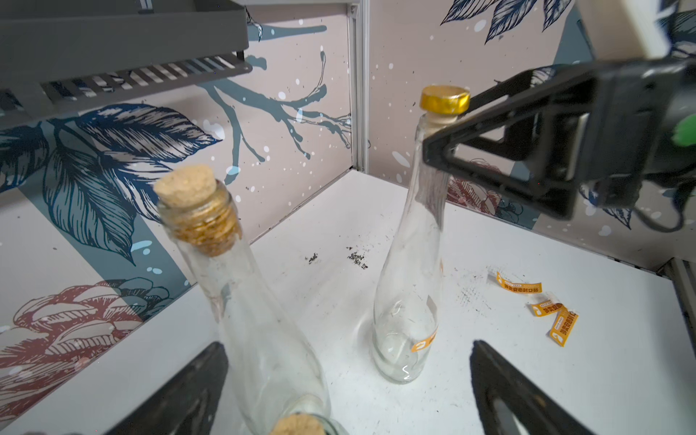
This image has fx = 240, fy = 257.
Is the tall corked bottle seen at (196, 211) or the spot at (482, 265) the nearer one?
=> tall corked bottle seen at (196, 211)
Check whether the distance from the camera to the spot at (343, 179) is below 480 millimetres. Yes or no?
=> No
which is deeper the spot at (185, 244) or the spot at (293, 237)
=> spot at (293, 237)
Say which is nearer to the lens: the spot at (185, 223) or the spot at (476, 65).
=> spot at (185, 223)
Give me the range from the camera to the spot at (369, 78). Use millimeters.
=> 672
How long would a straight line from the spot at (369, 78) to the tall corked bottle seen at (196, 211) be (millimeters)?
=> 681
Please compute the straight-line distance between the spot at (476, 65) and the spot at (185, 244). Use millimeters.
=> 588
